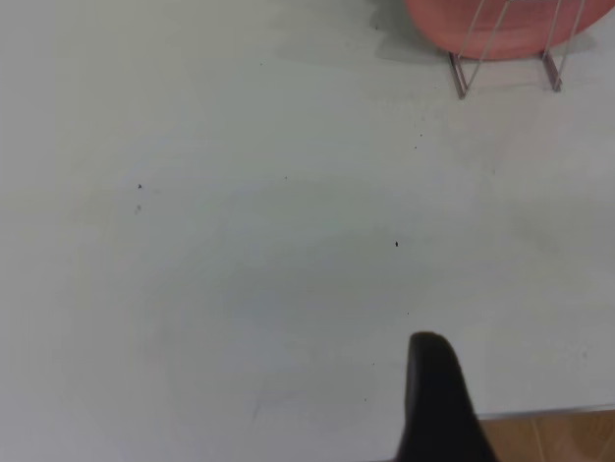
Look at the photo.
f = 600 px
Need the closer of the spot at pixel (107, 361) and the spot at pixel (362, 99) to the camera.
The spot at pixel (107, 361).
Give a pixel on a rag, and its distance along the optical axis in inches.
I'd need a view that shows the rag, and this one doesn't.
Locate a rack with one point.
(551, 71)
